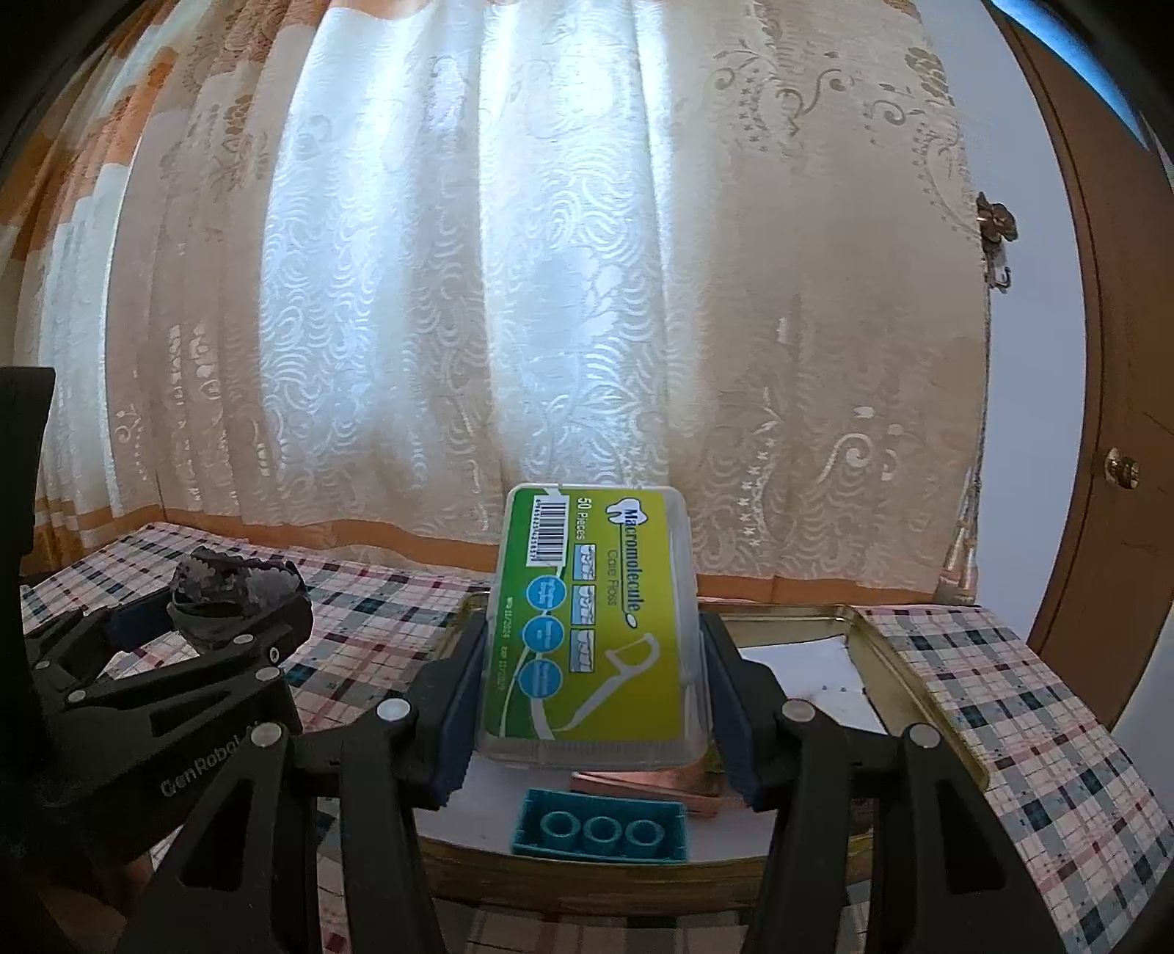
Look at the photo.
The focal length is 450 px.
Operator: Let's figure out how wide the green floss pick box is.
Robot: Approx. 0.049 m
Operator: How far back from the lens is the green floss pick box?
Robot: Approx. 0.096 m
